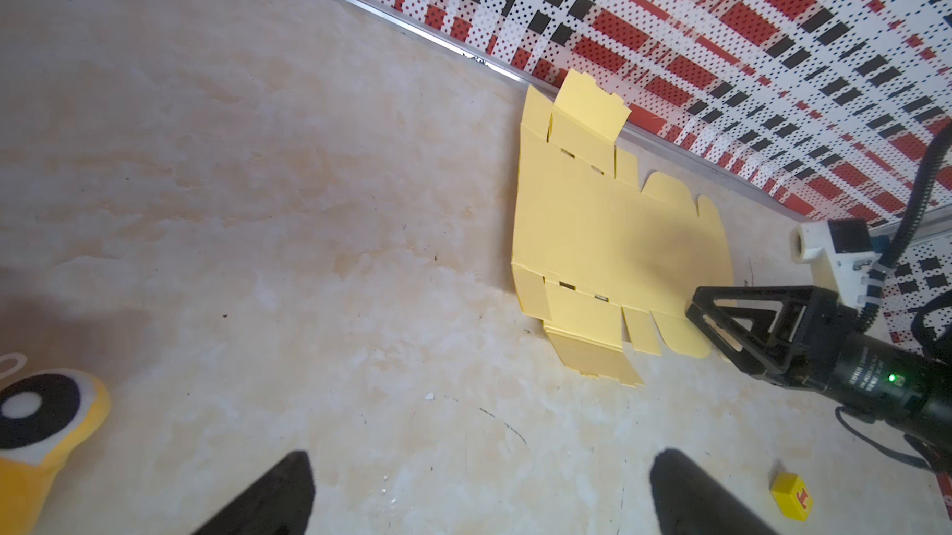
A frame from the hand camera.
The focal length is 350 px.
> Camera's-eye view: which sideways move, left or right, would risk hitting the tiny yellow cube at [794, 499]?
right
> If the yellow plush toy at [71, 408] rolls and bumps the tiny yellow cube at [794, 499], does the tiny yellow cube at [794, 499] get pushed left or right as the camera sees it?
right
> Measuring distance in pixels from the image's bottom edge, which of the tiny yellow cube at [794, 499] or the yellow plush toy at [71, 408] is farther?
the yellow plush toy
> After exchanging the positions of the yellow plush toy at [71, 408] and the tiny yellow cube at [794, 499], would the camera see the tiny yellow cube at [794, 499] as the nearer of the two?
yes
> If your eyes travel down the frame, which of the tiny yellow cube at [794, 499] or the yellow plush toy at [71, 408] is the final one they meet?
the tiny yellow cube
